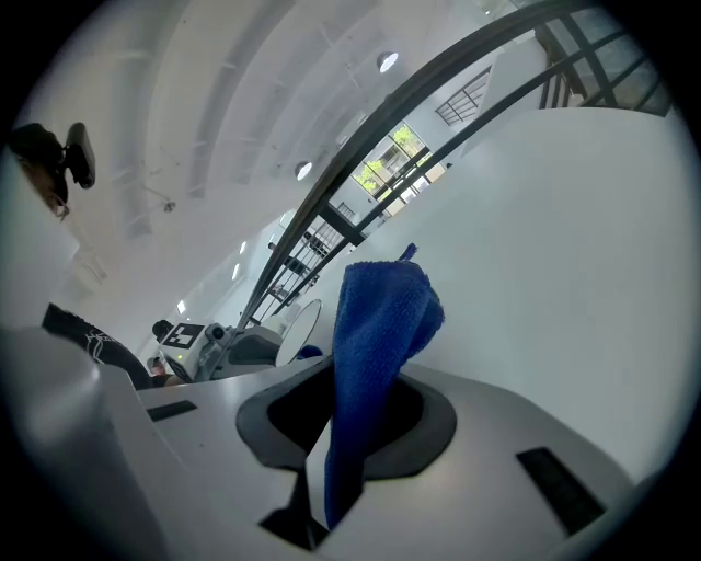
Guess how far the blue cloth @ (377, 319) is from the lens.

8.3 cm or so.

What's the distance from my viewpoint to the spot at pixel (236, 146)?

Somewhere near 261.5 cm.

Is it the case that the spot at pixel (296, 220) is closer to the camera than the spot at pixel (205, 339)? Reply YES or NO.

NO

